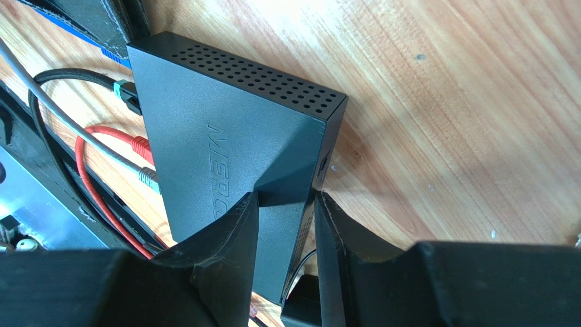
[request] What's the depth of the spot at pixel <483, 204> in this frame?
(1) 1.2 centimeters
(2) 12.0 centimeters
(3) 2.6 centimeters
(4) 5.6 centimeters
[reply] 2
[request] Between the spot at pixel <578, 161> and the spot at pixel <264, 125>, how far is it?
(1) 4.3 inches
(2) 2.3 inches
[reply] 1
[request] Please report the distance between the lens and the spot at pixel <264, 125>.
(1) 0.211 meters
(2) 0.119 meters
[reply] 2
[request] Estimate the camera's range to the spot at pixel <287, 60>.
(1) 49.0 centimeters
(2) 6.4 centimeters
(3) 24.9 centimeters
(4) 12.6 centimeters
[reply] 4
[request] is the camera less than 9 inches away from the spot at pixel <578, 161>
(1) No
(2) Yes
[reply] 2
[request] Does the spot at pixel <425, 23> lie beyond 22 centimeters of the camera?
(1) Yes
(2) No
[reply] 2
